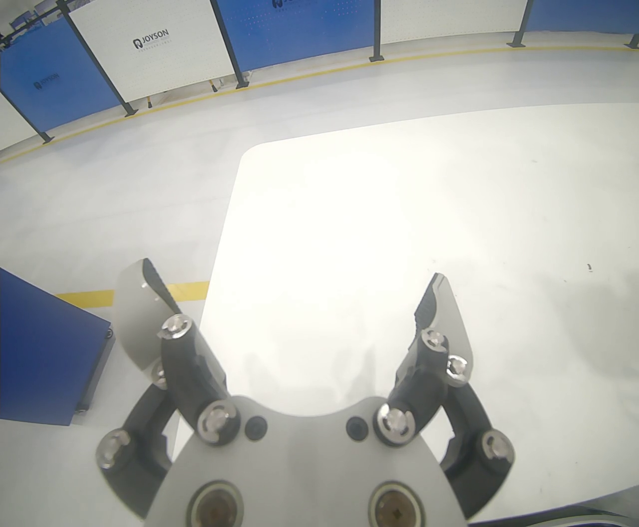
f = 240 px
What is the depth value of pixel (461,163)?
That's 39.6 cm.
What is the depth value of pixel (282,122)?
That's 198.2 cm.
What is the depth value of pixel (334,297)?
That's 29.8 cm.
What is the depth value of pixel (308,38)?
That's 222.1 cm.
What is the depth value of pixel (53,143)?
That's 289.8 cm.
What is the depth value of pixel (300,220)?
That's 38.2 cm.
